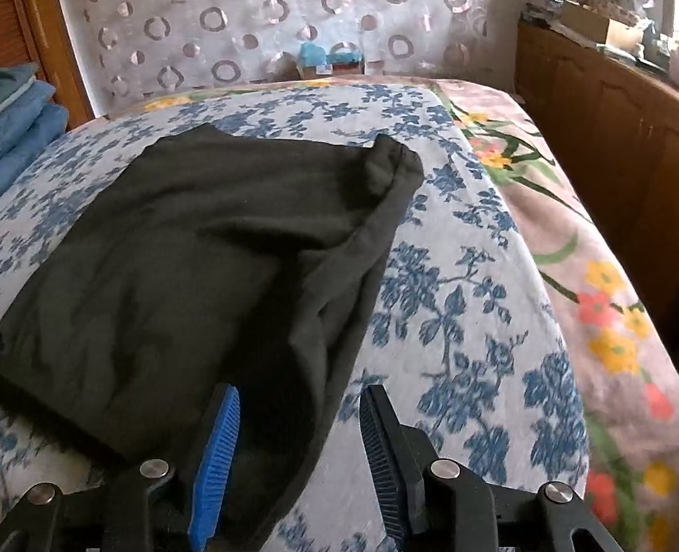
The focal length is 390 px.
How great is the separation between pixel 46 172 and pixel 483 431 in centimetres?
46.3

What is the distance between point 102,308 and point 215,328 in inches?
2.69

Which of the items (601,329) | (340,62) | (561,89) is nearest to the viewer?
(601,329)

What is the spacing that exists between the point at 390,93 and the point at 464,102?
867 millimetres

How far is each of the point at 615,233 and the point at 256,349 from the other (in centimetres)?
158.0

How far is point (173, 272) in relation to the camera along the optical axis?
19.7 centimetres

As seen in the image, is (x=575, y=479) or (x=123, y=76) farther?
(x=123, y=76)

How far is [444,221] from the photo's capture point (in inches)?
9.05

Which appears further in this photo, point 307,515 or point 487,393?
point 487,393

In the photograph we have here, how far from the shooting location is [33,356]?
0.157 metres

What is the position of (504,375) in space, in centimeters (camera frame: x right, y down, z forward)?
(7.0, 4.0, 15.6)

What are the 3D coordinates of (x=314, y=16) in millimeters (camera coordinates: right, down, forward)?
(-90, -1351, 1781)

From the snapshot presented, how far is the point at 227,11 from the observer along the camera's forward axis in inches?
67.52

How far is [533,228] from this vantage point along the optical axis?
2.145 ft

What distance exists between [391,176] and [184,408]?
177 mm

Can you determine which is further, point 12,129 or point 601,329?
point 601,329

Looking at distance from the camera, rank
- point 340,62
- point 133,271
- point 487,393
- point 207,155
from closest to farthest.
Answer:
1. point 487,393
2. point 133,271
3. point 207,155
4. point 340,62

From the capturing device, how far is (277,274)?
0.193 meters

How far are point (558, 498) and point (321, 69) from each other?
2.029 meters

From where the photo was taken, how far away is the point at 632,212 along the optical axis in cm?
116.9

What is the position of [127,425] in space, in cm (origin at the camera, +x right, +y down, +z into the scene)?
(-8.3, 5.9, 13.5)

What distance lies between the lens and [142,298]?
7.27 inches

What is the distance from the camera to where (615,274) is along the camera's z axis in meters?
0.563
